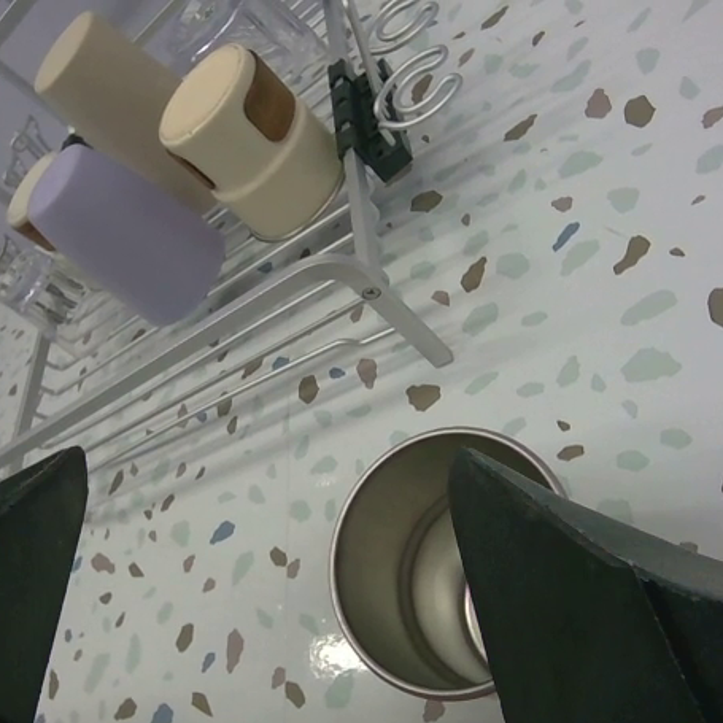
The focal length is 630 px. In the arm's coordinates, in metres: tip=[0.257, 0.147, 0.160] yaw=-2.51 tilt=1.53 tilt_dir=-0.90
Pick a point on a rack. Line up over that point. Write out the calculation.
Rack: pixel (140, 369)
Going straight down, the gripper lands at: (525, 606)
Offset right in the picture ≈ -0.123 m
Offset up in the picture ≈ 0.117 m
Picture right, in the arm's axes = (cos(yaw), sin(yaw)) = (cos(-2.51), sin(-2.51)) = (-0.807, -0.590)
Picture up, in the arm's axes = (-sin(yaw), cos(yaw)) = (0.590, -0.807)
Move = offset right * picture right + offset up * picture up = -0.123 * (-0.807, -0.590) + 0.117 * (0.590, -0.807) = (0.168, -0.022) m
Target = tip + move = (0.257, 0.147) + (0.168, -0.022) = (0.425, 0.125) m
Distance to move = sqrt(0.168^2 + (-0.022)^2) = 0.169 m
Lined up before moving (within 0.02 m)? 0.169 >= 0.02, so no
